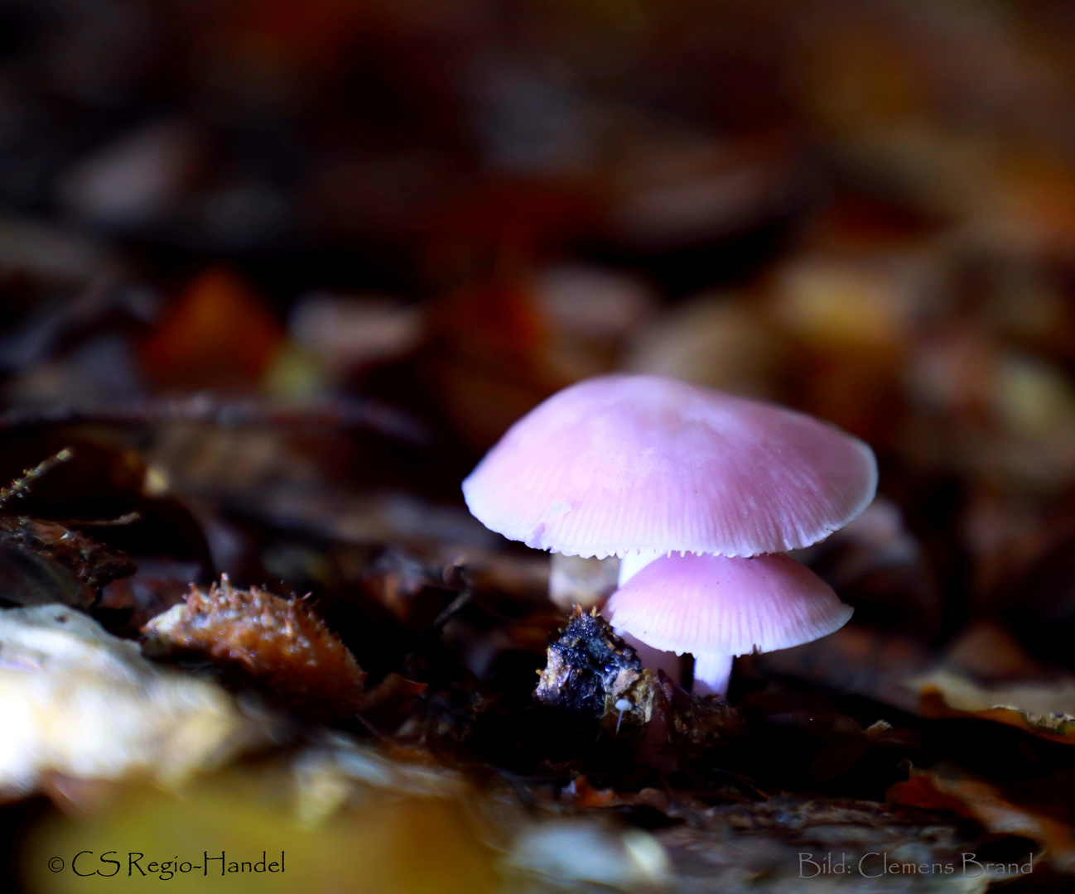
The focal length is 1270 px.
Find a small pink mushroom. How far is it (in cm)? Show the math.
Location: (725, 610)
Endpoints: (605, 610), (850, 608)
Span in pixels = sqrt((850 - 605)**2 + (610 - 608)**2) = 245 px
Real span ~ 2.7 cm
Distance from the camera = focal length * real span / span in pixels = 1270 * 2.7 / 245 = 14.0 cm
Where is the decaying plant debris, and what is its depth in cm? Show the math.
Location: (263, 645)
Endpoints: (158, 615), (363, 685)
Span in pixels = sqrt((363 - 158)**2 + (685 - 615)**2) = 217 px
Real span ~ 2.2 cm
Distance from the camera = focal length * real span / span in pixels = 1270 * 2.2 / 217 = 12.9 cm
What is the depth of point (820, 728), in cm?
14.4
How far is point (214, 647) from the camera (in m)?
0.13
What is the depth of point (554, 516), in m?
0.14
